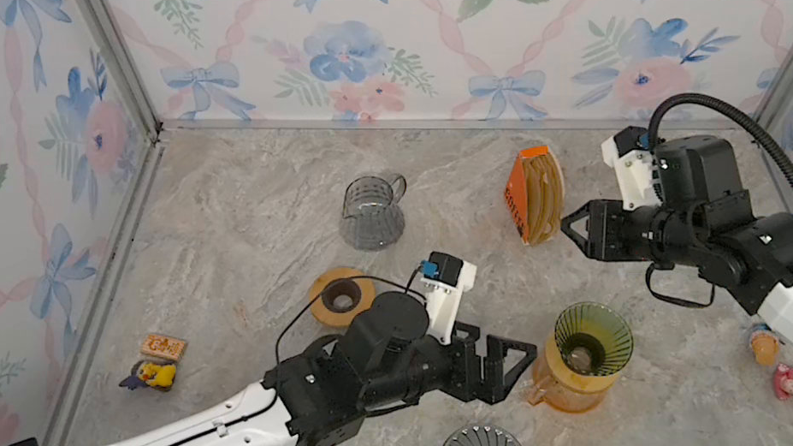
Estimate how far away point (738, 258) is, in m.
0.537
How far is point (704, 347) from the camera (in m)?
0.960
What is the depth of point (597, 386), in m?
0.815
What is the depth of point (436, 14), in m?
1.104
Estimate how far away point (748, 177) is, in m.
1.177
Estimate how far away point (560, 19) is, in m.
1.117
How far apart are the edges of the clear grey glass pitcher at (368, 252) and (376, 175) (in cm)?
12.6
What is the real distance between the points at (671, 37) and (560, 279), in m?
0.486
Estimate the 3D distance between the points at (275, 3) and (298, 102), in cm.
21.7
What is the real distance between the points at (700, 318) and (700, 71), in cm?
47.7
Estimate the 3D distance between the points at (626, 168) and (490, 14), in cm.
49.3
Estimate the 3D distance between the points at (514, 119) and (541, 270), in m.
0.374
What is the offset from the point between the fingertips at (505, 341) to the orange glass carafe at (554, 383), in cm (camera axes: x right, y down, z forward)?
7.8, 7.9, 9.8
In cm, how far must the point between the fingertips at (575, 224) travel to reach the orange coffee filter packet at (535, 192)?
26.4
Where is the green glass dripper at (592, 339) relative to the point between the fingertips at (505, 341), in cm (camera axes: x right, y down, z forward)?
13.0, 2.3, 10.6
